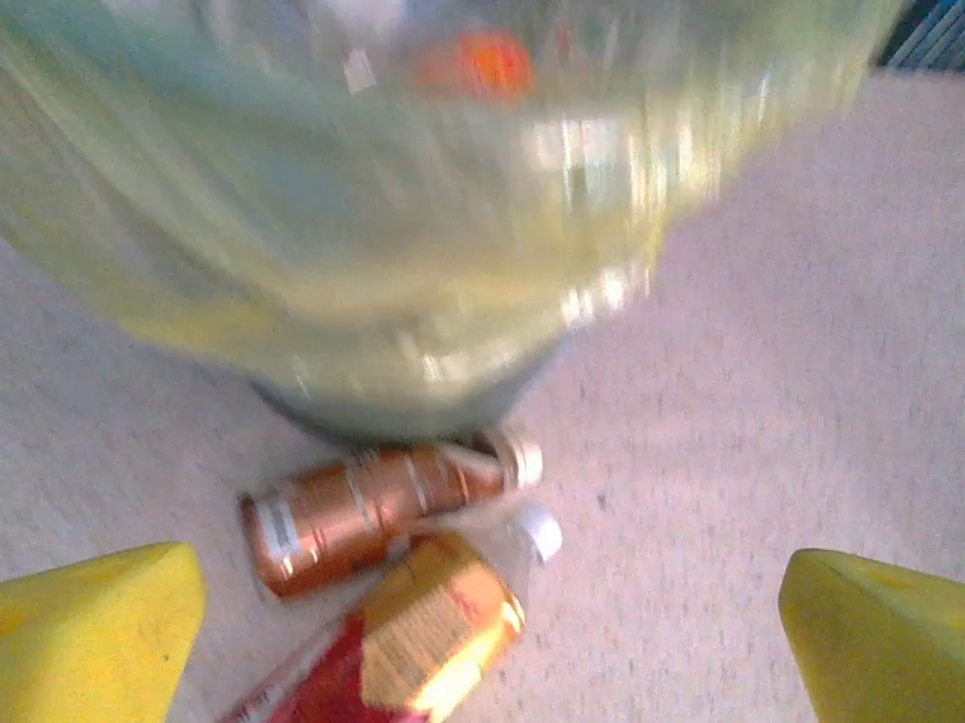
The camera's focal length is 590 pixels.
In the gripper's forward direction, the gap from the tips to the bottle at [336, 520] measures 0.145 m.
The lateral offset of the bottle at [336, 520] from the gripper fingertips is 0.073 m to the left.
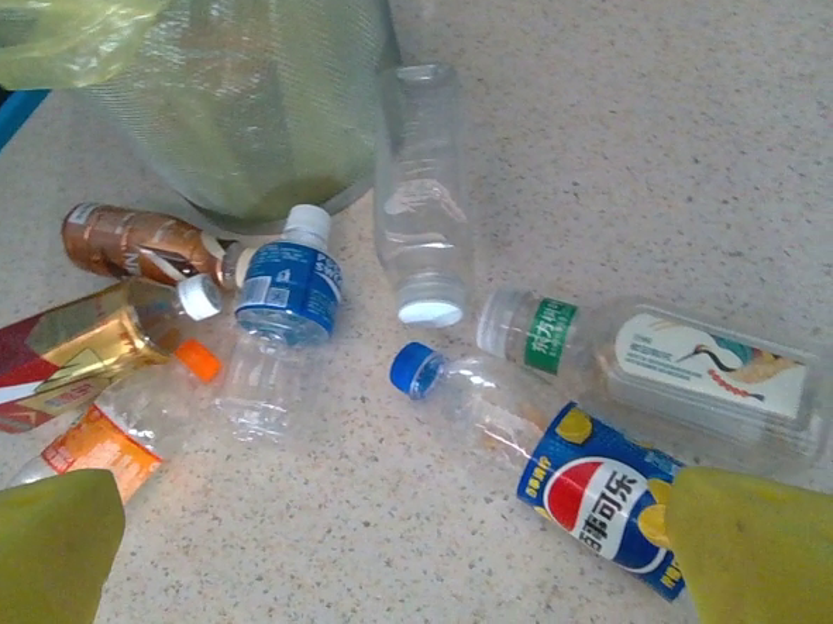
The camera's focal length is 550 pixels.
In the gripper's forward direction, the gap from the tips to the blue-labelled bottle at [594, 482] measures 0.112 m.
The lateral offset of the blue-labelled bottle at [594, 482] from the gripper fingertips is 0.091 m to the right.
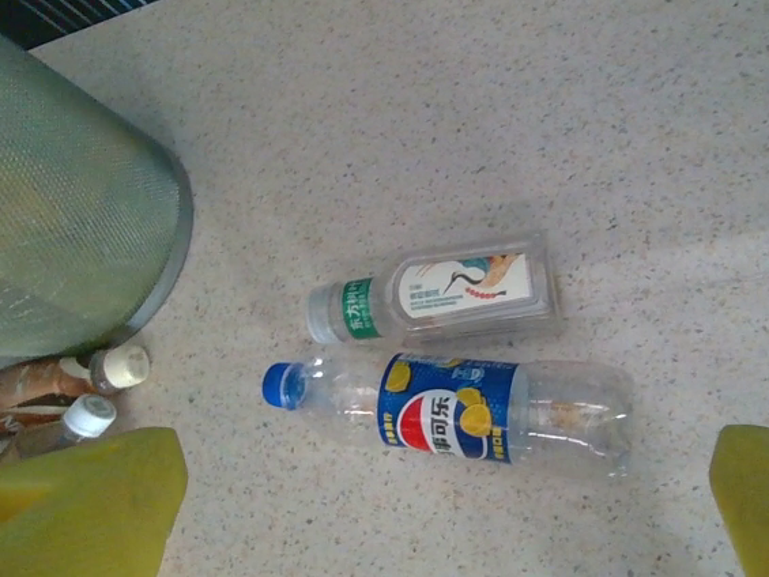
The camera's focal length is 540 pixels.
In the gripper's forward direction, the gap from the tips to the blue-labelled bottle at [554, 417] measures 0.169 m.
The lateral offset of the blue-labelled bottle at [554, 417] from the gripper fingertips is 0.066 m to the right.
